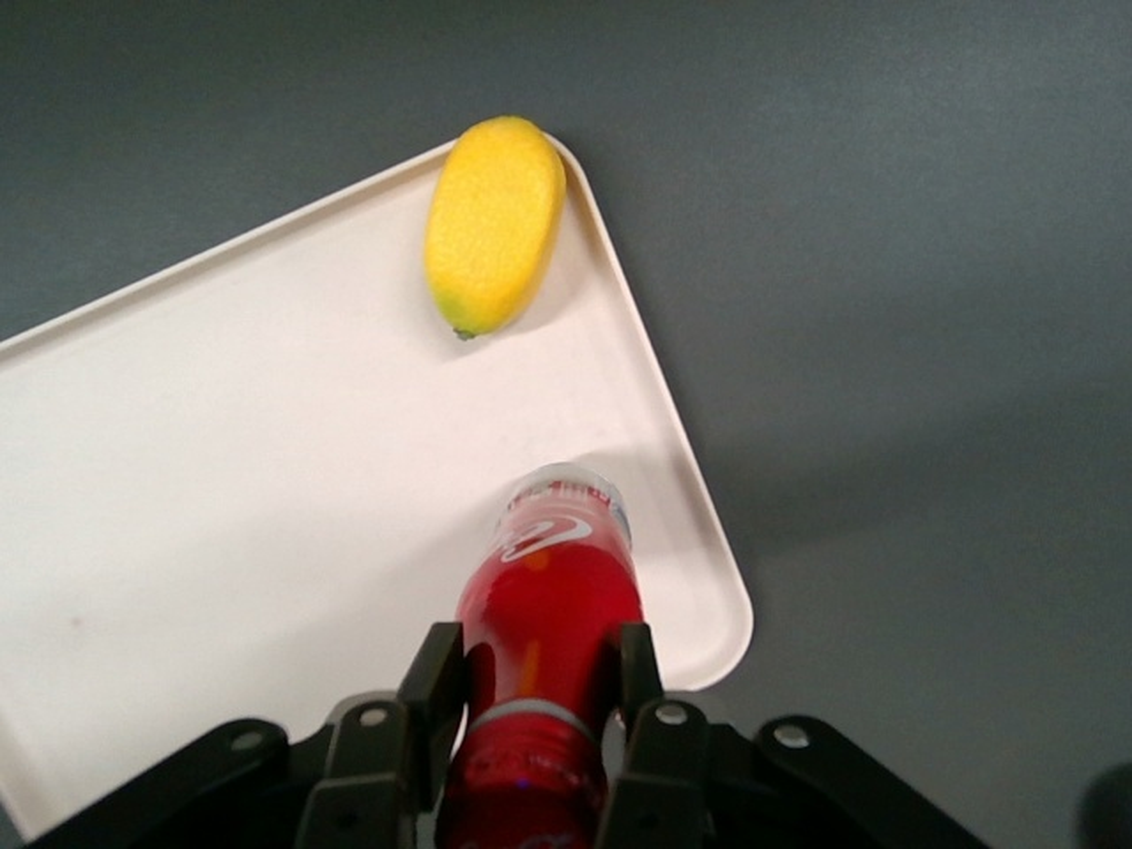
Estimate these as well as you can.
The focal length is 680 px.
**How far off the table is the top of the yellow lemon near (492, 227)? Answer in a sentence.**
The top of the yellow lemon near (492, 227) is 5 centimetres above the table.

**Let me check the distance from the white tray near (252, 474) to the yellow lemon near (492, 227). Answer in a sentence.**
The yellow lemon near (492, 227) lies at a distance from the white tray near (252, 474) of about 16 centimetres.

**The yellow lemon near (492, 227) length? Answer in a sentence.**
Judging from the image, the yellow lemon near (492, 227) is about 8 centimetres long.

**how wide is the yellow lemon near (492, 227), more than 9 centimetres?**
no

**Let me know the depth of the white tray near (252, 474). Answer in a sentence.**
The camera is separated from the white tray near (252, 474) by 31 centimetres.

